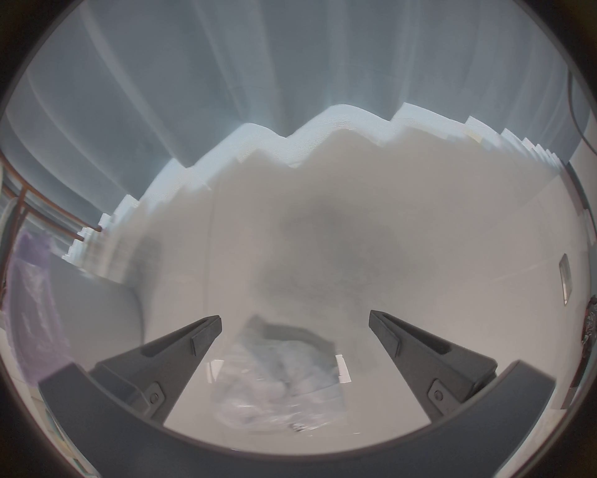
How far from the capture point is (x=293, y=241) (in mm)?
204

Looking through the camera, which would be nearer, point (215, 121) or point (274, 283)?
point (274, 283)

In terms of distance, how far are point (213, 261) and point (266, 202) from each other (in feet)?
0.385

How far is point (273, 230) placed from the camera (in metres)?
0.216

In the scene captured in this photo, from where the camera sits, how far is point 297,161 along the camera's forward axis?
0.845 ft

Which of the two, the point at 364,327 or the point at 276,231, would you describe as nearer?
the point at 364,327

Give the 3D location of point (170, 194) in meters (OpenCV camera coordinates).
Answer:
(-0.298, -0.104, 0.309)

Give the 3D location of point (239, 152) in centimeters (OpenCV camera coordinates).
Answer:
(-12.2, -18.2, 30.4)

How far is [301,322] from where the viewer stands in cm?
16.5

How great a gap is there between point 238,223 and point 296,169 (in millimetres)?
126

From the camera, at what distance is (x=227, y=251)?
21.9 cm

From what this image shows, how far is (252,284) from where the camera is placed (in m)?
0.193

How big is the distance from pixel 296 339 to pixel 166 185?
444mm

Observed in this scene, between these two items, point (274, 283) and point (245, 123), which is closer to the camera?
point (274, 283)

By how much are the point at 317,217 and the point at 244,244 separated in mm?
106

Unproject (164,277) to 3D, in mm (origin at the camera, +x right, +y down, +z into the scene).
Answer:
(-235, 68, 230)

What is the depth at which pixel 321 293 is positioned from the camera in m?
0.174

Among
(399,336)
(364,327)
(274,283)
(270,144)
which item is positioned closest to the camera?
(399,336)

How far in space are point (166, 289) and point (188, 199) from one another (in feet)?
0.582

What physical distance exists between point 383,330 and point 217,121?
0.376 metres

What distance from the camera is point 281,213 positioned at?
0.224 m

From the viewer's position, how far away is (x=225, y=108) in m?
0.237

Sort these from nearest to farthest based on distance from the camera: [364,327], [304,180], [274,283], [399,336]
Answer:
[399,336] → [364,327] → [274,283] → [304,180]
